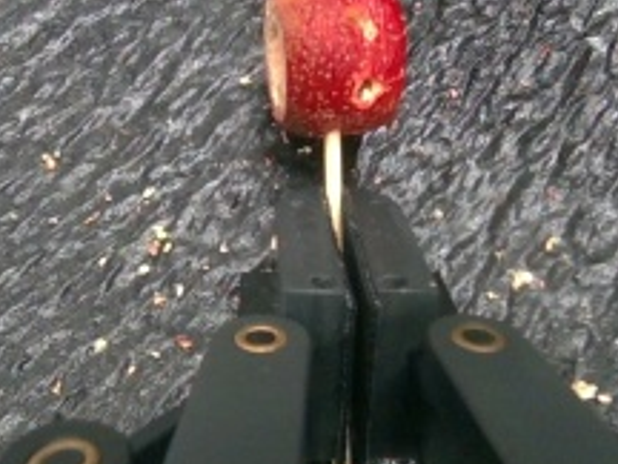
Estimate depth: the plate at (x=18, y=147).
a) 1.0 inches b) 4.4 inches c) 0.5 inches d) 2.1 inches

b) 4.4 inches

What distance is the spot at pixel (x=476, y=156) from the camera at?
a) 5.0 inches b) 2.8 inches

a) 5.0 inches

What's the range from the camera to the thin wooden skewer at (x=330, y=184)?
a) 11.3 inches b) 3.9 inches c) 19.2 inches d) 6.6 inches

b) 3.9 inches

